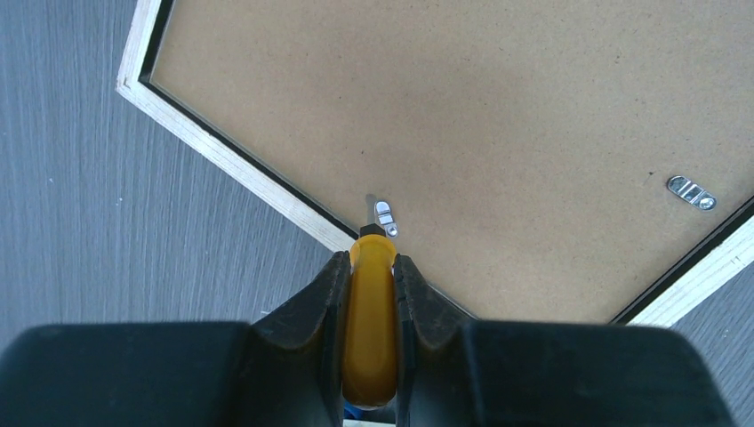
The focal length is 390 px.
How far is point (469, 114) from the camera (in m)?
0.194
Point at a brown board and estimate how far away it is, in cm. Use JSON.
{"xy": [514, 115], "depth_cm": 18.8}
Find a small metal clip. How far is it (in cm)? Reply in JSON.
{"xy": [684, 189], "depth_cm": 17.5}
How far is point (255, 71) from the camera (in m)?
0.223
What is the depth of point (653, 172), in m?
0.177
